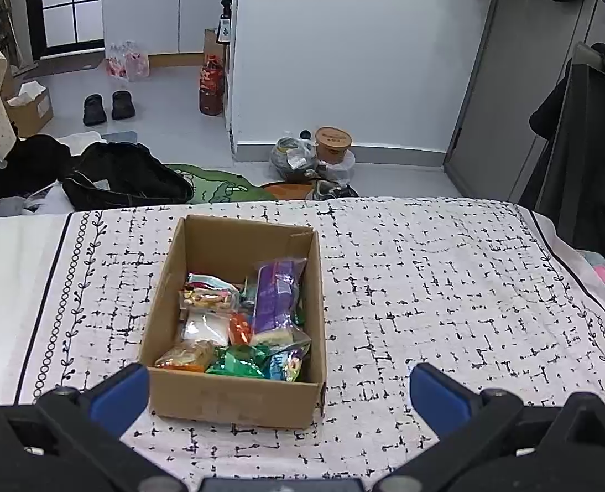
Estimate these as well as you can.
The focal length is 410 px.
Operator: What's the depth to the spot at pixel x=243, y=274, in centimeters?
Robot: 50.6
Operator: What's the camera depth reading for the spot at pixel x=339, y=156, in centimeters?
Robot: 150.3
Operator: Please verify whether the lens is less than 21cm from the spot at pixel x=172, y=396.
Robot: no
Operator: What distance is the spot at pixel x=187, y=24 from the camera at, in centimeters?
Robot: 222.7
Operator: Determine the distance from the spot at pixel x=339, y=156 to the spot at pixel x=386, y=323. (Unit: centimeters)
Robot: 109.4
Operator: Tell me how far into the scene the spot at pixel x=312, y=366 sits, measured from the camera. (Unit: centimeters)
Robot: 36.9
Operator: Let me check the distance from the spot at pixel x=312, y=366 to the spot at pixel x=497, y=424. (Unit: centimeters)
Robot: 30.3
